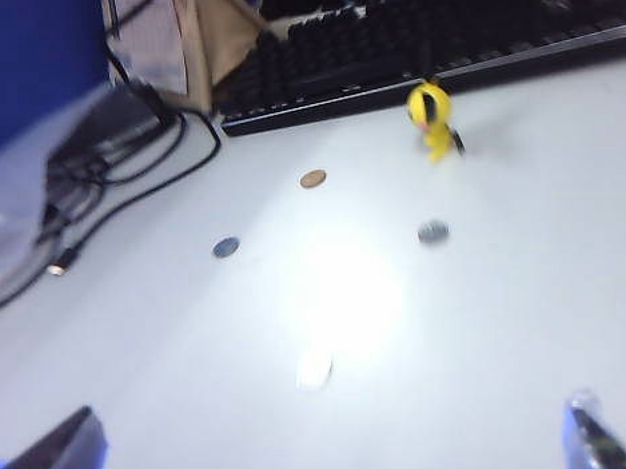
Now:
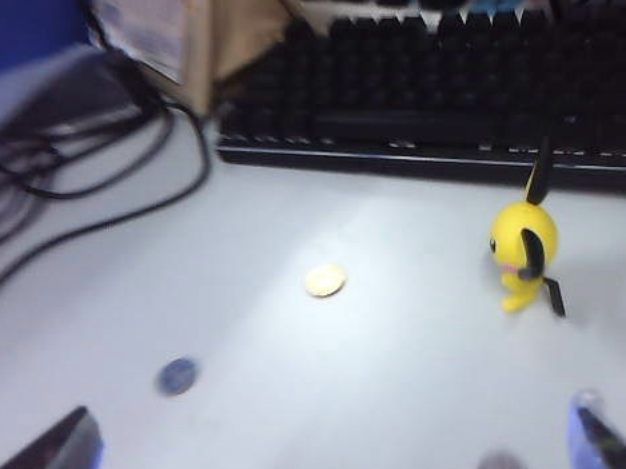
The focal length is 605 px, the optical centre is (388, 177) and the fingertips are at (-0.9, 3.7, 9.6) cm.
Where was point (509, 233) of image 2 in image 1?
[416, 100]
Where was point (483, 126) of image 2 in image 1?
[403, 59]
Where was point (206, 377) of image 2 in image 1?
[245, 243]
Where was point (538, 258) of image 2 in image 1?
[431, 106]
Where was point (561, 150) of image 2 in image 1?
[455, 62]
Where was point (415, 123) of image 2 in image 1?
[358, 69]
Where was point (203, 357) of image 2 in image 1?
[240, 234]
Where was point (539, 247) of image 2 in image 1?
[432, 101]
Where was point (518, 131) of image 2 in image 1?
[424, 56]
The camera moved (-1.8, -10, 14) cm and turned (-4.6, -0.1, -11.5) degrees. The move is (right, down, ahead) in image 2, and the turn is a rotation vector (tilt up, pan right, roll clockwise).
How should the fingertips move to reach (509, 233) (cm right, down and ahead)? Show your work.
Match in image 1: (416, 100)
Lens distortion: small
With the camera's turn undone = (416, 100) rotated by (4.6, 0.1, 11.5) degrees = (437, 58)
Disparity in y = 58 - 233 = -175 px
Pixels from centre = 58 - 177 = -119 px
Depth = (focal length · move down - pixels from centre · move ahead) / disparity = (605 · (-10) - (-119) · 14) / (-175) = (-6050 - (-1666)) / (-175) = -4384 / (-175) = 25.1 cm
Right of the camera = (x - centre x) · depth / focal length = (509 - 388) · 25.1 / 605 = 5.0 cm
Down from the camera = (y - centre y) · depth / focal length = (233 - 177) · 25.1 / 605 = 2.3 cm
Offset = (right, down, depth) - fingertips = (5.0, 2.3, 25.1) - (-0.9, 3.7, 9.6) = (5.9, -1.4, 15.5) cm
Between the fingers? no
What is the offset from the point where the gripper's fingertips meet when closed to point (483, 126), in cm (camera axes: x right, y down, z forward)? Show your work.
Match in image 1: (403, 59)
Lens distortion: small
With the camera's turn undone = (403, 59) rotated by (4.6, 0.1, 11.5) degrees = (433, 14)
Disparity in y = 14 - 126 = -112 px
Pixels from centre = 14 - 177 = -163 px
Depth = (focal length · move down - pixels from centre · move ahead) / disparity = (605 · (-10) - (-163) · 14) / (-112) = (-6050 - (-2282)) / (-112) = -3768 / (-112) = 33.6 cm
Right of the camera = (x - centre x) · depth / focal length = (483 - 388) · 33.6 / 605 = 5.3 cm
Down from the camera = (y - centre y) · depth / focal length = (126 - 177) · 33.6 / 605 = -2.8 cm
Offset = (right, down, depth) - fingertips = (5.3, -2.8, 33.6) - (-0.9, 3.7, 9.6) = (6.2, -6.5, 24.0) cm
Between the fingers? no
